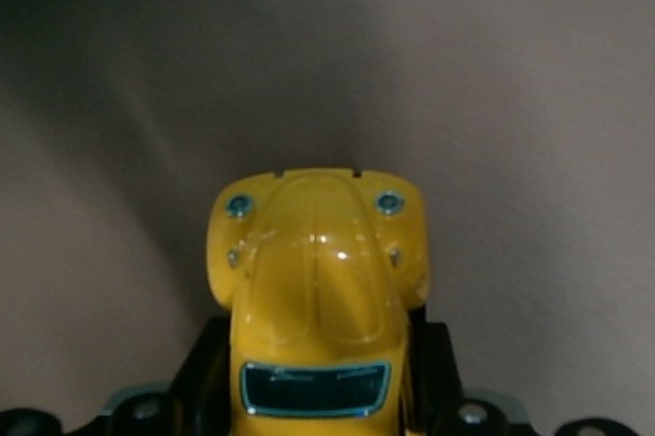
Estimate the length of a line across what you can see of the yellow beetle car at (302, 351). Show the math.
Real span: about 3.6 cm
Edge pixels: (231, 351), (410, 351)
Span in the image = 410 - 231 = 179 px
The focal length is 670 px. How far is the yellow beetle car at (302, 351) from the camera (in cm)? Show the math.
Distance from the camera = focal length * real span / span in the image = 670 * 3.6 / 179 = 13.5 cm
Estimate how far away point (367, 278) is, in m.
0.133
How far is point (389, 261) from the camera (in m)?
0.138
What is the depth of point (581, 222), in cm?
18.3
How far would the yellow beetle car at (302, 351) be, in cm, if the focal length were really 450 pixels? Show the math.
Distance from the camera = focal length * real span / span in the image = 450 * 3.6 / 179 = 9.1 cm
